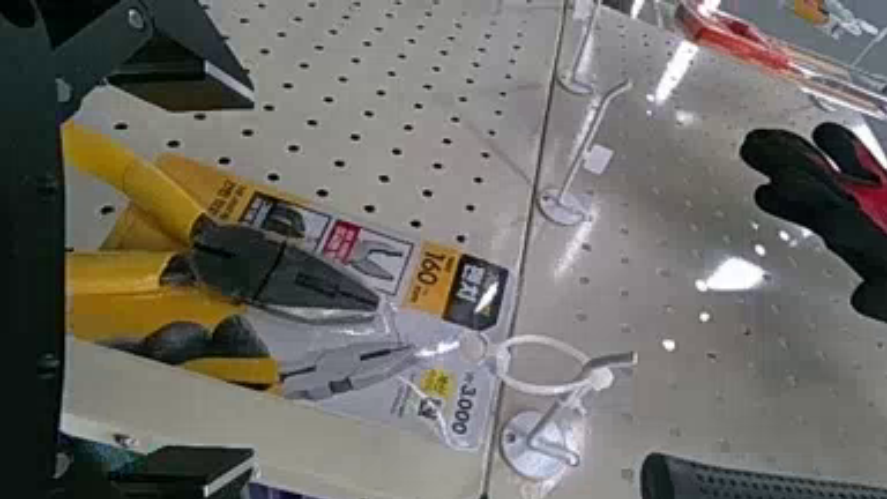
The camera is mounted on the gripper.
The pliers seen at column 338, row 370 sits 6.2 inches from the camera.
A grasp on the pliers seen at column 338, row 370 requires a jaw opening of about 0.6 inches.
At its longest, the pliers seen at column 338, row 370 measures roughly 1.6 inches.
